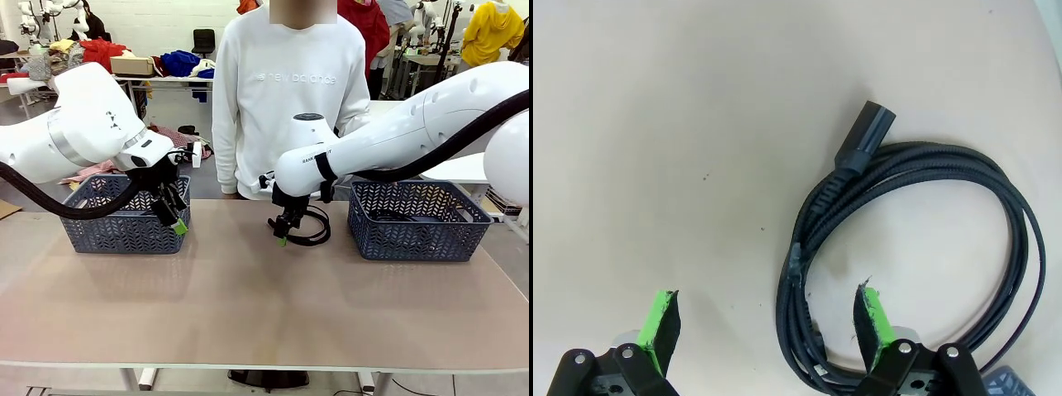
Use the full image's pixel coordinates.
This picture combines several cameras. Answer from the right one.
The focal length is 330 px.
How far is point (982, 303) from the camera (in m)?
0.184
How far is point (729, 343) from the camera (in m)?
0.184
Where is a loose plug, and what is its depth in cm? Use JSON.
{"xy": [867, 134], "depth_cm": 13.1}
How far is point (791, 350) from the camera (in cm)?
17.8
